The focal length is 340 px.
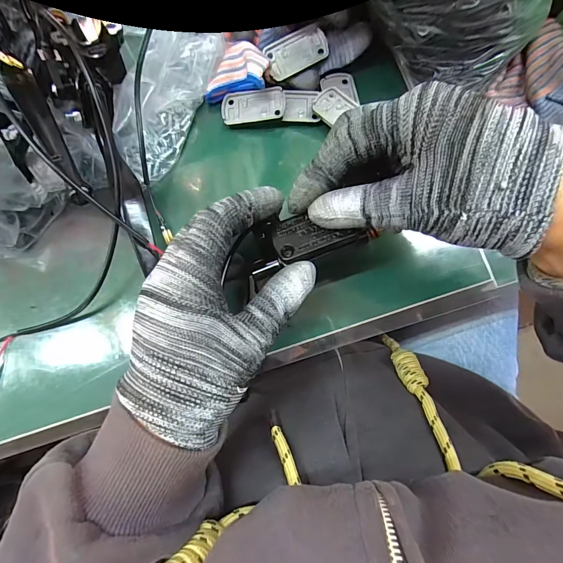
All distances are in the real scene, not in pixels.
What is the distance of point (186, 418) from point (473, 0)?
0.30 meters

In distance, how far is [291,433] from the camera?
10.04 inches

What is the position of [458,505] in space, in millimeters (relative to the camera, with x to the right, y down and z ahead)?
(76, 96, 146)

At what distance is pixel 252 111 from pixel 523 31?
0.20 meters

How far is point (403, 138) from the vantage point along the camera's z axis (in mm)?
162

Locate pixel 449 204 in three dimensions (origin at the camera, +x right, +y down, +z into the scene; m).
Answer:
(0.075, -0.034, 0.152)

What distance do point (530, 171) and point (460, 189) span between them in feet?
0.08

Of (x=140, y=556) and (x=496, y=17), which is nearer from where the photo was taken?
(x=140, y=556)

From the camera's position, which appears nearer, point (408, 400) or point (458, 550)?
point (458, 550)

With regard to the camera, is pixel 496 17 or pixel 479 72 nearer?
pixel 496 17

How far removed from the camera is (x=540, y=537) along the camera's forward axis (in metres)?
0.13

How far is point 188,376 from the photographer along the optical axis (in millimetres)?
168

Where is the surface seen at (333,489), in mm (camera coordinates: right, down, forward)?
(24, 98, 161)

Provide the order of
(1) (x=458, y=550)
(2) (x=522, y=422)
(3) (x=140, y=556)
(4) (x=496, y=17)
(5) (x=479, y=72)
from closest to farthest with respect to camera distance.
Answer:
(1) (x=458, y=550) < (3) (x=140, y=556) < (4) (x=496, y=17) < (5) (x=479, y=72) < (2) (x=522, y=422)

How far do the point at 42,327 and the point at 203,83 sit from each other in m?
0.22

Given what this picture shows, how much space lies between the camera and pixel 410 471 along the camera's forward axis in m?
0.22

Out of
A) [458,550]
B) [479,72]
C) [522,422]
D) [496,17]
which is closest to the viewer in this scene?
[458,550]

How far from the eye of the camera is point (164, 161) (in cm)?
27.2

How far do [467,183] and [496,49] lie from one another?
17.4cm

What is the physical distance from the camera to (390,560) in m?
0.12

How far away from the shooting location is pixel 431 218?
159 mm

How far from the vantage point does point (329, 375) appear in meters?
0.28

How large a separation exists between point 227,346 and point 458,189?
12.9 cm
